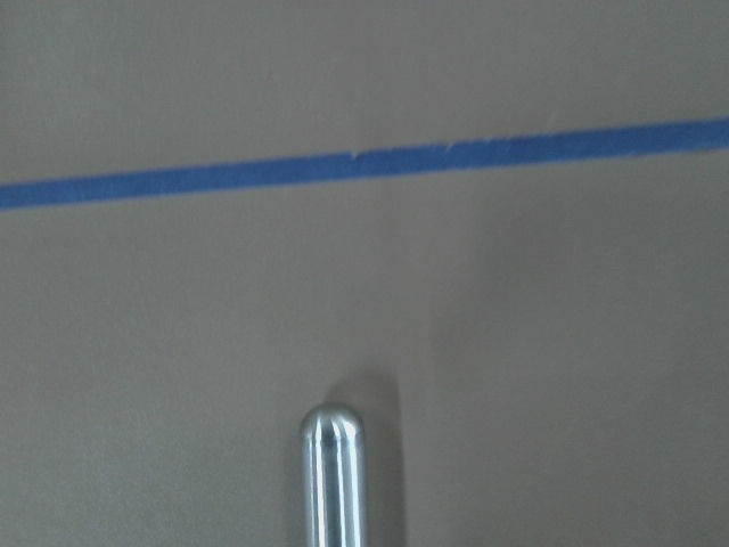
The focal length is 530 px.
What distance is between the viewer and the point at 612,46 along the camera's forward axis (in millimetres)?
178

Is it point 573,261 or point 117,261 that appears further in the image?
point 117,261

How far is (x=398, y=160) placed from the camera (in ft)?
0.63

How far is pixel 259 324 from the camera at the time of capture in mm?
206

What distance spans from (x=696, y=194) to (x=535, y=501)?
0.12 metres

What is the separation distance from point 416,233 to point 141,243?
0.353ft

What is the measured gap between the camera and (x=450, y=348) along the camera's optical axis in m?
0.20

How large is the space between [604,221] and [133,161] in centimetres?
17.6

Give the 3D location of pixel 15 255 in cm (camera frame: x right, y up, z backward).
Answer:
(-14.3, 0.9, -21.6)

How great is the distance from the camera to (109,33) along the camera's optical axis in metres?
0.20

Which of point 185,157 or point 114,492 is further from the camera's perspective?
point 114,492

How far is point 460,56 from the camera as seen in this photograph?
0.18 meters

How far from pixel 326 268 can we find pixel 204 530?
122 mm

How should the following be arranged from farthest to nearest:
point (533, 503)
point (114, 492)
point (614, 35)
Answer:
point (114, 492), point (533, 503), point (614, 35)

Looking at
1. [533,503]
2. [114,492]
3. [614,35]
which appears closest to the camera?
[614,35]

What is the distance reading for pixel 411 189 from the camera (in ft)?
0.63

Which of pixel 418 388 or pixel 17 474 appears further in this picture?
pixel 17 474

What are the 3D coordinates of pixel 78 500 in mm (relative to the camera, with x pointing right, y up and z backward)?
(-123, -96, -226)

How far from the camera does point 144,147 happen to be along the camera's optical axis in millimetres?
203

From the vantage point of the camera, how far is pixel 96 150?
0.21 m

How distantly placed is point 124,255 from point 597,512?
8.15 inches

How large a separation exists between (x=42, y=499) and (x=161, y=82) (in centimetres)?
18.3

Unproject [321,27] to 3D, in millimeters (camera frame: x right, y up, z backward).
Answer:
(-15, 89, -189)
